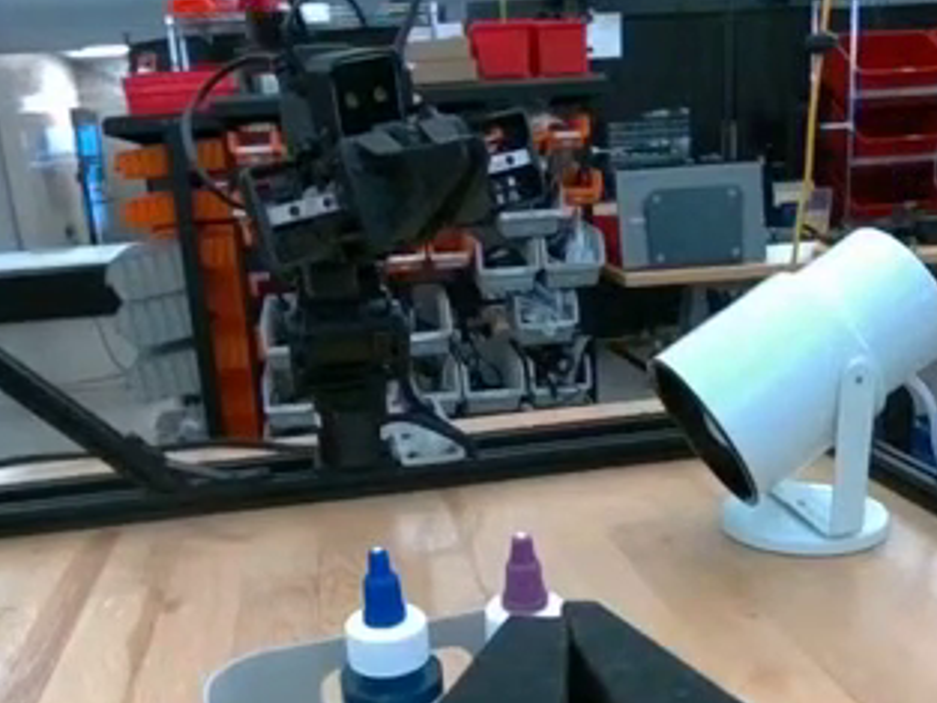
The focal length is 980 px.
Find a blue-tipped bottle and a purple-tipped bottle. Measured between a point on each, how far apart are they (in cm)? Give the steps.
Blue-tipped bottle: at (390, 671), depth ≈ 31.5 cm
Purple-tipped bottle: at (525, 575), depth ≈ 31.5 cm
Offset across the image ≈ 5.3 cm
Depth offset = 31.5 - 31.5 = 0.0 cm
Straight-line distance = sqrt(offset across the image^2 + depth offset^2) = sqrt(5.3^2 + 0.0^2) = 5.3 cm
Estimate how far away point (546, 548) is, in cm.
61.9
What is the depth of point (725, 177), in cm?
225.6
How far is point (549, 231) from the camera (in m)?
2.22
